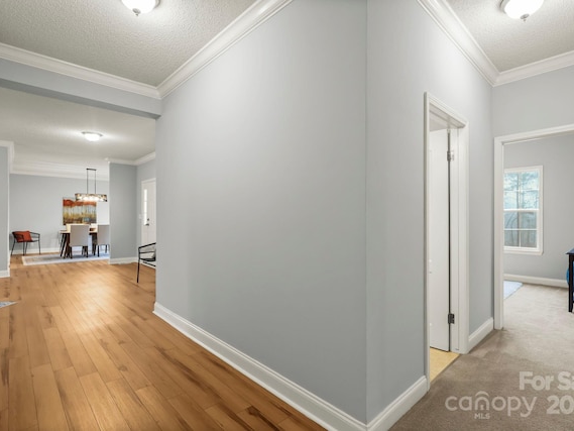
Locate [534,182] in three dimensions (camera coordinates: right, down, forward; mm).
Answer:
(4246, -571, 5344)

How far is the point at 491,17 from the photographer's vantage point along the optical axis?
2226mm

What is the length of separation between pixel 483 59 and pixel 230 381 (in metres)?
3.36

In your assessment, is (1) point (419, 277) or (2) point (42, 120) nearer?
(1) point (419, 277)

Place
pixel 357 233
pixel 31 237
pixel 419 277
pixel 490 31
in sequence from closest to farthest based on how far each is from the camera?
pixel 357 233, pixel 419 277, pixel 490 31, pixel 31 237

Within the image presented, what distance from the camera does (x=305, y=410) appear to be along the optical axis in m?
1.90

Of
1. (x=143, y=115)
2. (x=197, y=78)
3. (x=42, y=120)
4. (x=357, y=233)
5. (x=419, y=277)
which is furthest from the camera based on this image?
(x=42, y=120)

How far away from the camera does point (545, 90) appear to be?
2.88 meters

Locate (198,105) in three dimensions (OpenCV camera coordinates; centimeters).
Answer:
(-81, -101, 299)

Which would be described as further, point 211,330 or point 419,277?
point 211,330

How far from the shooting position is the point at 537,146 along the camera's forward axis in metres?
5.22

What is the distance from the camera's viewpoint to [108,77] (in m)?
3.28

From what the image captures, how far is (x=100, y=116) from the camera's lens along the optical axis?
15.5 feet

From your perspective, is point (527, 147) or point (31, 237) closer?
point (527, 147)

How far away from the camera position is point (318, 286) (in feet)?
6.08

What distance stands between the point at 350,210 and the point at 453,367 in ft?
5.50

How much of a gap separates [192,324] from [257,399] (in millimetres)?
1260

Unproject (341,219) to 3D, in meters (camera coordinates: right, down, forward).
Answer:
(0.30, 0.02, 1.72)

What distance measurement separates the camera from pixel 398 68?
71.8 inches

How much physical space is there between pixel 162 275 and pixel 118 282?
262cm

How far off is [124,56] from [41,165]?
8413 millimetres

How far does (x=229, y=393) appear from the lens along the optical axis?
2.14 meters

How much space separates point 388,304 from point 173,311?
2.53 meters
